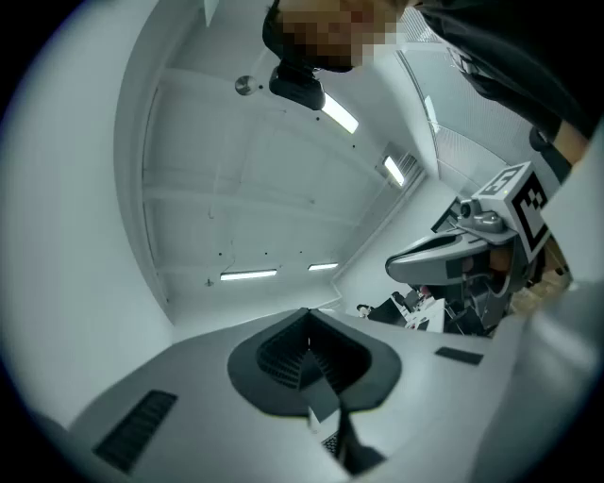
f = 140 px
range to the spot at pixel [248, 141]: 1.73 m
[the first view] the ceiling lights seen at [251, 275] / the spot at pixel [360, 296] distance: 3.68 m
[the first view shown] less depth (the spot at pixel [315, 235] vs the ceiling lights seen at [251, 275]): the ceiling lights seen at [251, 275]
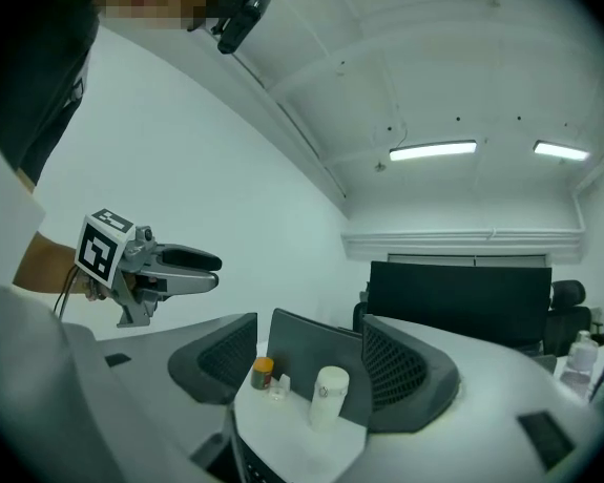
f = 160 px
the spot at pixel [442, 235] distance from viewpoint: 2.14 m
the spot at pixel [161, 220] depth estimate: 0.82 m
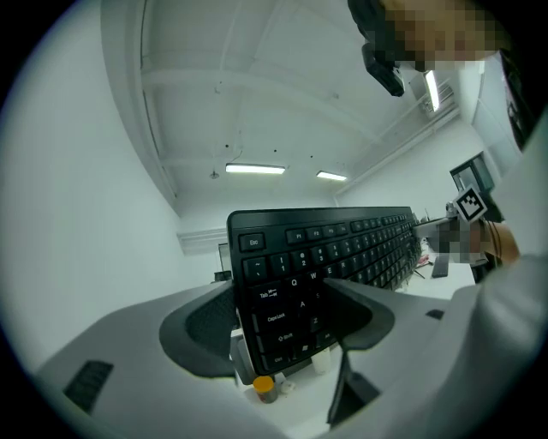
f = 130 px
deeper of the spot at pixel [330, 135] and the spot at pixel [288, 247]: the spot at pixel [330, 135]
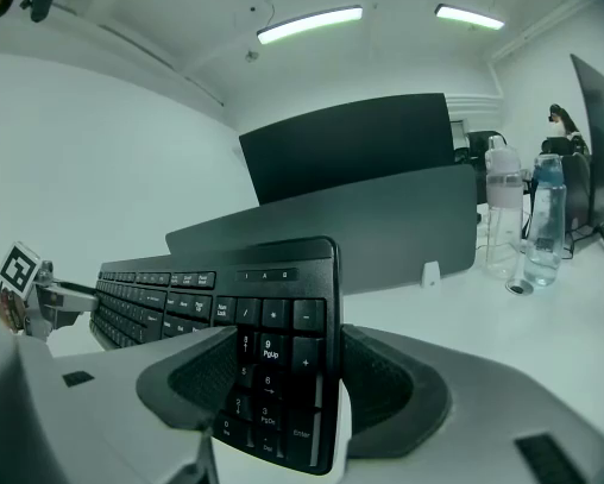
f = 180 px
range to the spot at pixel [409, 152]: 0.43 m
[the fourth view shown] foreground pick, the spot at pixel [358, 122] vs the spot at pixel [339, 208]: the spot at pixel [339, 208]
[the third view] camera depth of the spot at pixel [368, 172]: 3.40 m
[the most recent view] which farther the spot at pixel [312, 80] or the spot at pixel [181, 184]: the spot at pixel [312, 80]
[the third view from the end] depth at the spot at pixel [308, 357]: 0.40 m
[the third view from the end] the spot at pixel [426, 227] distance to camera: 2.46 m
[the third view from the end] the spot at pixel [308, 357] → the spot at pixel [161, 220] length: 1.11 m
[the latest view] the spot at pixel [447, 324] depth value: 0.27 m
